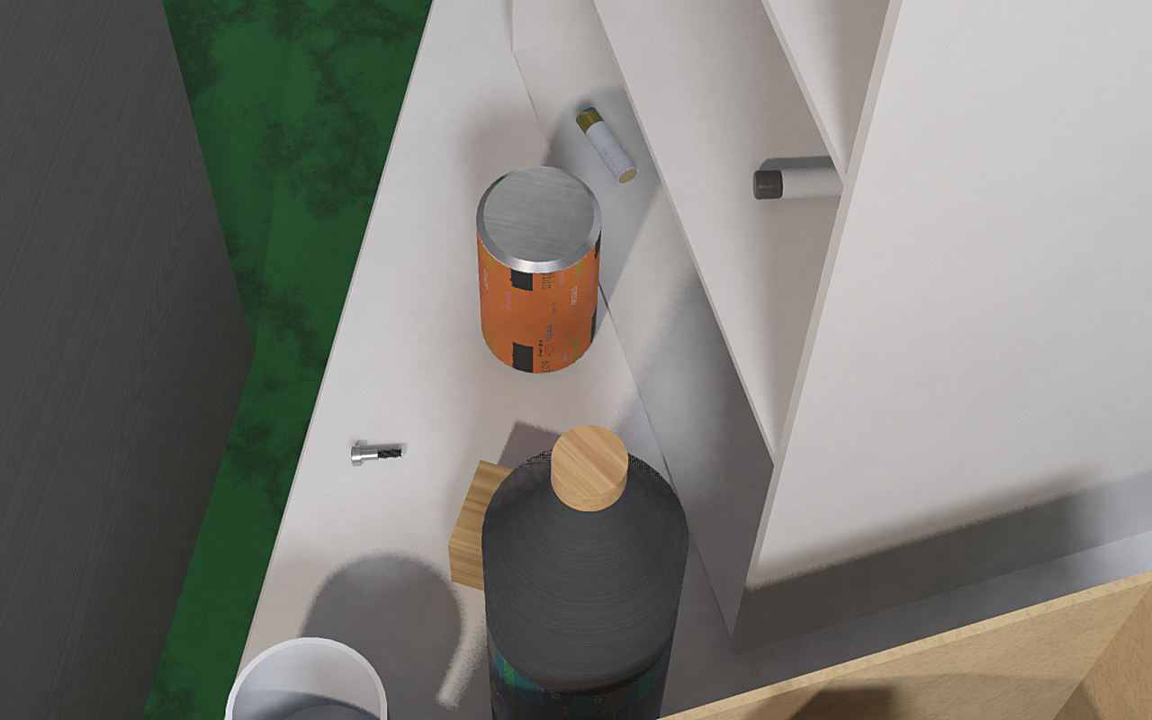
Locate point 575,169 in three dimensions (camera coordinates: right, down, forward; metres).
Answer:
(0.000, -0.114, 1.214)

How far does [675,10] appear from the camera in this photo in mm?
990

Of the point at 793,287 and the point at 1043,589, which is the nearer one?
the point at 793,287

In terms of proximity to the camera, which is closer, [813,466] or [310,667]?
[813,466]

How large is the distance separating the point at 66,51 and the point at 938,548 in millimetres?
754

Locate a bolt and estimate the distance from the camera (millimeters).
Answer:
[372, 454], 1123 millimeters

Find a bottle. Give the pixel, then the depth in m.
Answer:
(582, 583), 0.823 m

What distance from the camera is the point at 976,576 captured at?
109.3 centimetres

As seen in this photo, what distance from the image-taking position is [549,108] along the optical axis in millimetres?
1234

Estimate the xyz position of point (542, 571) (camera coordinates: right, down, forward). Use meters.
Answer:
(-0.014, 0.086, 0.826)

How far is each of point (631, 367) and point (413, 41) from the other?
130.1cm

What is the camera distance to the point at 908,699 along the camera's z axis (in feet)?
3.004

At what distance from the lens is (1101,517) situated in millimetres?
1071

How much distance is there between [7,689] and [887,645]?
0.786 metres

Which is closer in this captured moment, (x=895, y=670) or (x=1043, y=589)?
(x=895, y=670)

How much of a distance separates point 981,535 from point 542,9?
423 millimetres

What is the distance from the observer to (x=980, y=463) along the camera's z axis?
0.942 metres

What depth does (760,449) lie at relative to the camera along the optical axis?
113.0 cm

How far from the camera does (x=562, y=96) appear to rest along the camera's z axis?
4.064 ft
